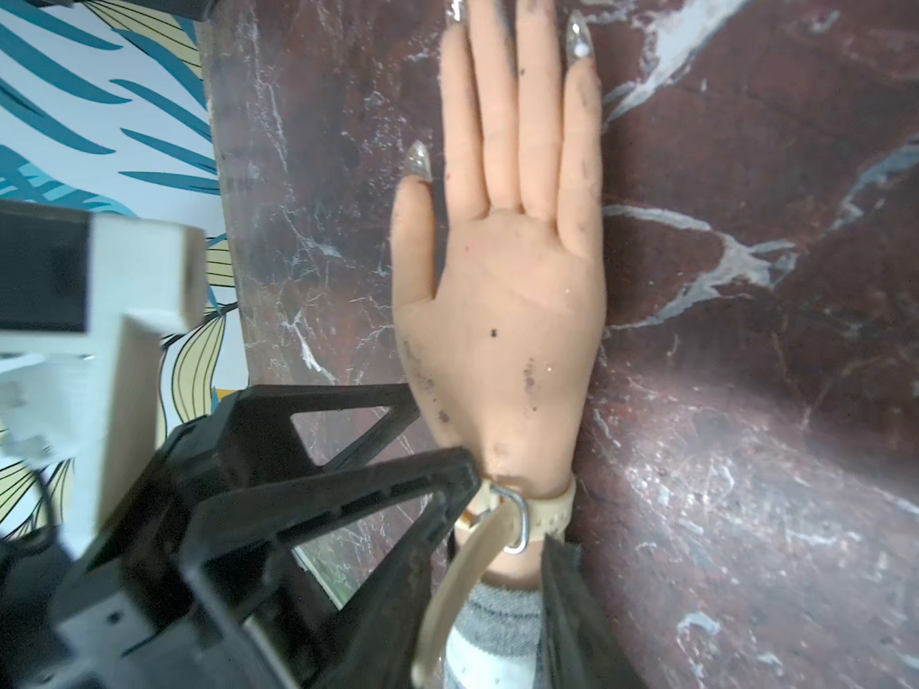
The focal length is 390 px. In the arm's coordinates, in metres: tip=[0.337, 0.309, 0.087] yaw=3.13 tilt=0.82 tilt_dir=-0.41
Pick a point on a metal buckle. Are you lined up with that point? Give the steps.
Metal buckle: pixel (501, 491)
Going straight down, the gripper lands at: (624, 455)
Gap right in the picture ≈ -0.023 m
Gap up in the picture ≈ -0.006 m
Picture right, in the arm's axes = (cos(yaw), sin(yaw)) = (cos(3.13), sin(3.13)) = (-1.000, 0.012)
Picture up, in the arm's axes = (-sin(yaw), cos(yaw)) = (-0.012, -1.000)
Move = gap right · picture right + gap up · picture up = -0.023 · (-1.000, 0.012) + (-0.006) · (-0.012, -1.000) = (0.023, 0.006) m
Goal = tip + move = (0.337, 0.309) + (0.023, 0.006) = (0.360, 0.315) m
Distance to move = √(0.023² + 0.006²) = 0.024 m
Lined up (within 0.02 m)? 0.024 ≥ 0.02, so no
